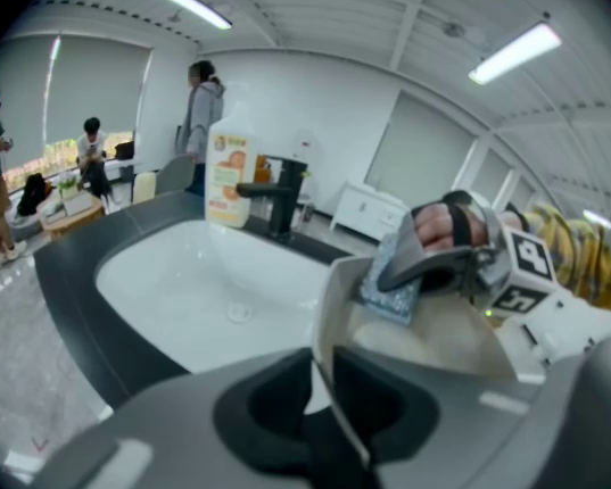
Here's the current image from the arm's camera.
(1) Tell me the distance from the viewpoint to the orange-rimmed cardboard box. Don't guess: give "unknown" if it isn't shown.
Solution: unknown
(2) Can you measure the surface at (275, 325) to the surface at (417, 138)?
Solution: Somewhere around 3.25 meters.
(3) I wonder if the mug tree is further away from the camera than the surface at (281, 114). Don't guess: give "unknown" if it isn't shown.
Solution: unknown
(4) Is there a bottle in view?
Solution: yep
